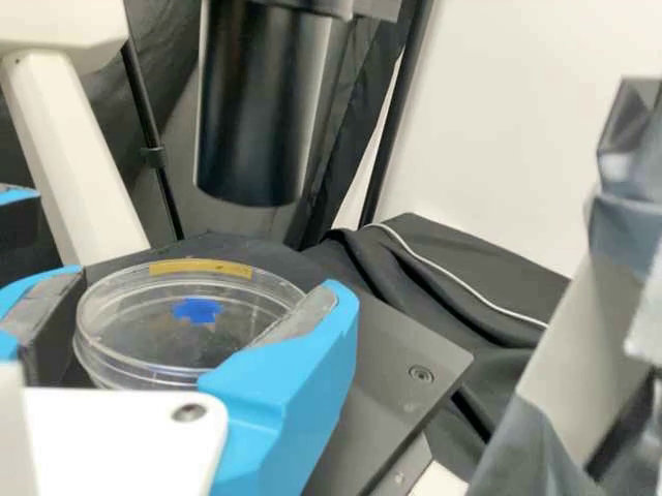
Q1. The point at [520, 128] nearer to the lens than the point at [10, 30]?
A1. no

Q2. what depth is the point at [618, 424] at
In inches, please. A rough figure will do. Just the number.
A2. 4

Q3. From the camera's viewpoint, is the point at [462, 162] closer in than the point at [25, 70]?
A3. no

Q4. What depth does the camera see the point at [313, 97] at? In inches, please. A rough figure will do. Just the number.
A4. 6

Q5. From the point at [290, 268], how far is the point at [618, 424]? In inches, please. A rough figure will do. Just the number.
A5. 8

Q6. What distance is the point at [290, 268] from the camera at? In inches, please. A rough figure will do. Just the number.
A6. 11

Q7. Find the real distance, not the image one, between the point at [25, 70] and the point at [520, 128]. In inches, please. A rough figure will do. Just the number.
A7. 30

